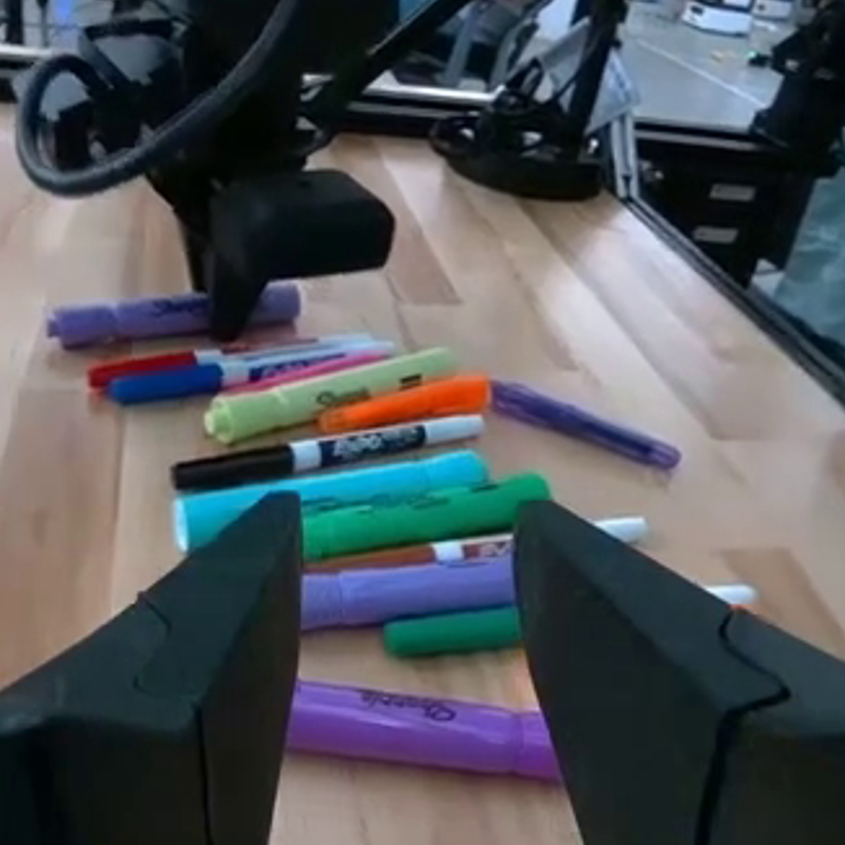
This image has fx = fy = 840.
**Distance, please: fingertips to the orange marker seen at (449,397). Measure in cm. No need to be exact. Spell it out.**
Twenty-eight centimetres

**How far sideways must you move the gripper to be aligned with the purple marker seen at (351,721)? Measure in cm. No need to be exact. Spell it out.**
Left: one centimetre

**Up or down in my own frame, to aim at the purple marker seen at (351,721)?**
Down

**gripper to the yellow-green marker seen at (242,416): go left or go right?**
Left

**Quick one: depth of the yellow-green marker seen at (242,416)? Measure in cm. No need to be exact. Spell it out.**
Thirty-four centimetres

